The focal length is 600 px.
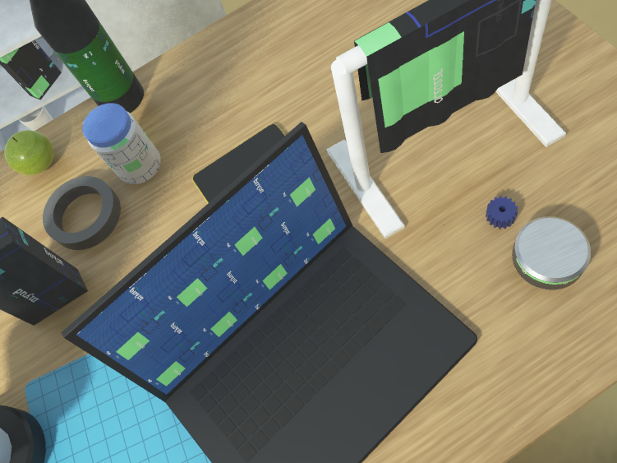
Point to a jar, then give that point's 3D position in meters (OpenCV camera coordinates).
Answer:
(122,143), at (-0.251, -0.118, 0.812)

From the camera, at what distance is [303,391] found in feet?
2.357

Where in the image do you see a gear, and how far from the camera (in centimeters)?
(501,212), 76.1 centimeters

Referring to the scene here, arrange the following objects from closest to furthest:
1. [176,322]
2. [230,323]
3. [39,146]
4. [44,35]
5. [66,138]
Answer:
[176,322], [230,323], [44,35], [39,146], [66,138]

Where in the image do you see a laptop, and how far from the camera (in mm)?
(277, 325), 759 mm

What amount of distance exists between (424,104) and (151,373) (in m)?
0.443

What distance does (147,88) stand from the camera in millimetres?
977

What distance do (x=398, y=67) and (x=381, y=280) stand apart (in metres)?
0.268

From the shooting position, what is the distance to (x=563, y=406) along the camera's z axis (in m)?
0.675

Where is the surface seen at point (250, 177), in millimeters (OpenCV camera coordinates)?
(-60, -57, 633)

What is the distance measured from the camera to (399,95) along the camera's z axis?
662 mm

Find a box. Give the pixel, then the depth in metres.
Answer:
(23,274), 0.738 metres

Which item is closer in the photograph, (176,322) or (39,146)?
(176,322)

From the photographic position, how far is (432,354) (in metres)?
0.711

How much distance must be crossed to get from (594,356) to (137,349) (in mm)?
514

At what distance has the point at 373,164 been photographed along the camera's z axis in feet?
2.774

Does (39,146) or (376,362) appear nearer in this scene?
(376,362)

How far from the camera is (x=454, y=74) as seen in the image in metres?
0.683

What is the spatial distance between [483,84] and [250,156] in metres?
0.337

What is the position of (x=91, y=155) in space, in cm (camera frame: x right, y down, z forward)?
(-33.8, -11.8, 93.9)

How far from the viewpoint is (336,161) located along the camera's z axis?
0.844 m
